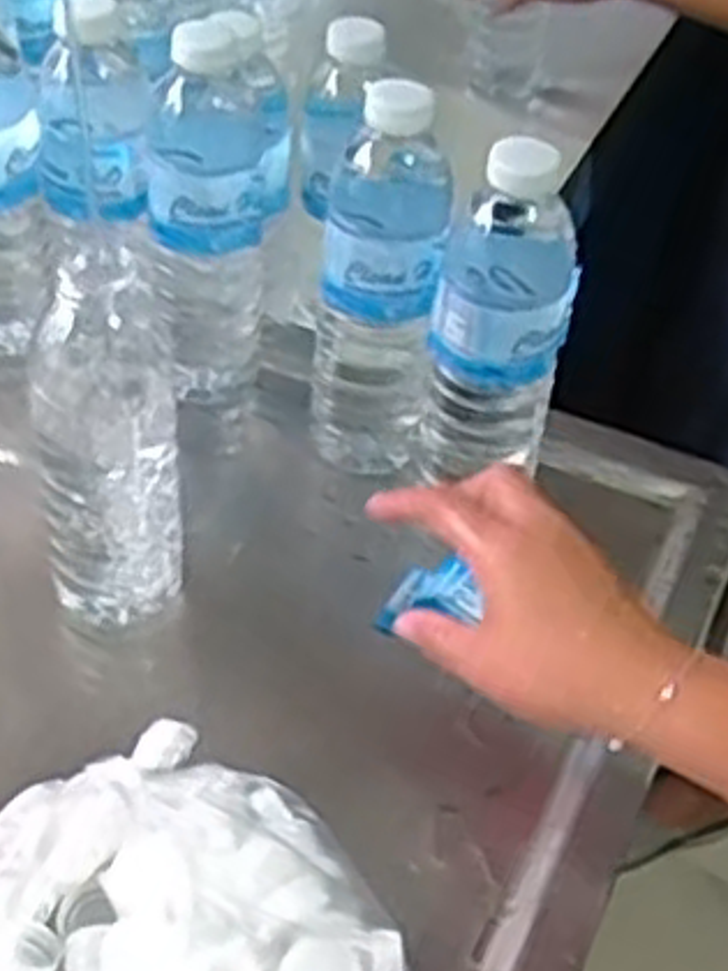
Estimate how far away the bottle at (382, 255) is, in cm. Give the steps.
Edges: (406, 78), (345, 472)
Physical size ≈ 19.8 cm
Apparent size = √((406 − 345)² + (472 − 78)²) = 399 px
Focal length ≈ 1360 px
Depth = focal length × physical size / apparent size = 1360 × 19.8 / 399 = 67.5 cm
